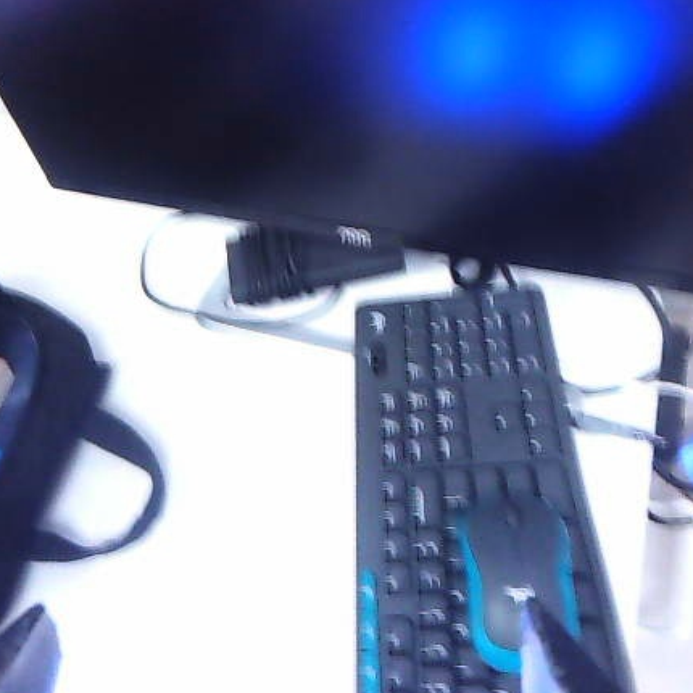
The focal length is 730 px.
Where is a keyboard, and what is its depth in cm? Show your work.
Location: (466, 452)
Endpoints: (357, 518), (582, 493)
Size in the image = √((582 - 357)² + (518 - 493)²) = 226 px
Real size ≈ 13.9 cm
Depth = focal length · real size / size in the image = 730 · 13.9 / 226 = 44.9 cm
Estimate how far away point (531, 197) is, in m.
0.434
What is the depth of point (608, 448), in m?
0.492
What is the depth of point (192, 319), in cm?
61.6
